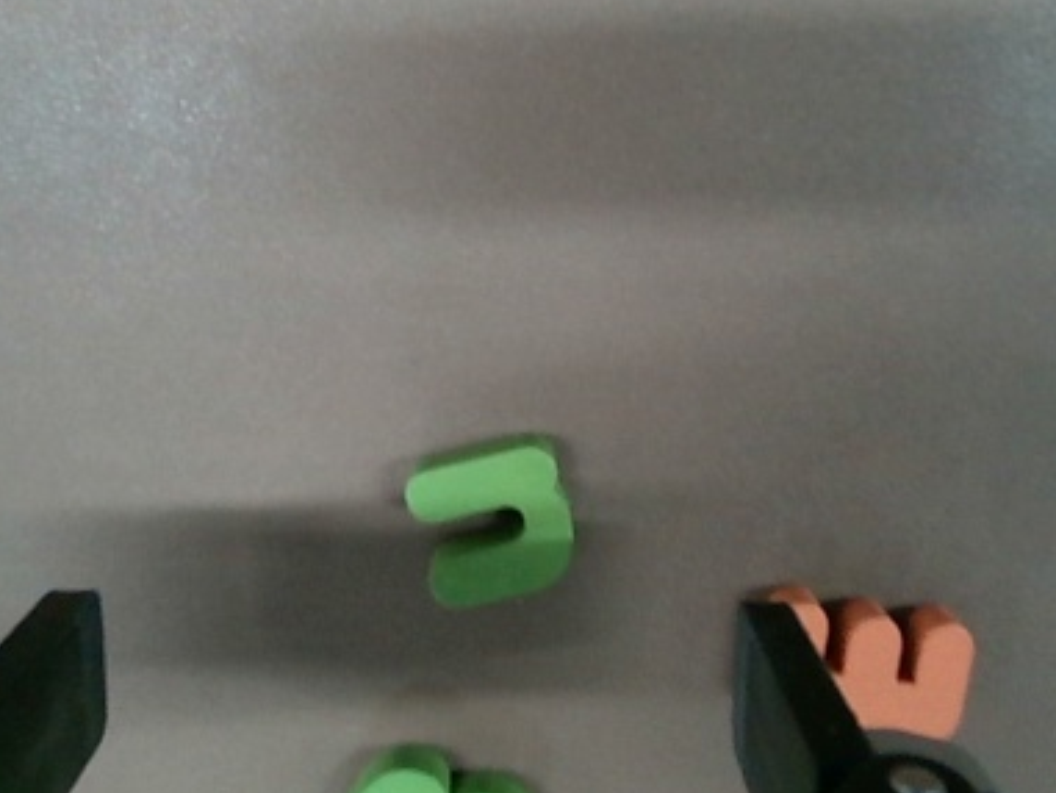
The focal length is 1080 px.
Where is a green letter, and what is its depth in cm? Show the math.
Pixel: (508, 475)
Endpoints: (472, 447), (513, 594)
Size in pixels = √((513 − 472)² + (594 − 447)²) = 153 px
Physical size ≈ 2.5 cm
Distance = focal length × physical size / size in pixels = 1080 × 2.5 / 153 = 17.6 cm
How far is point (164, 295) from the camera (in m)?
0.17
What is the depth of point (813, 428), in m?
0.17
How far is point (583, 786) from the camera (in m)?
0.18
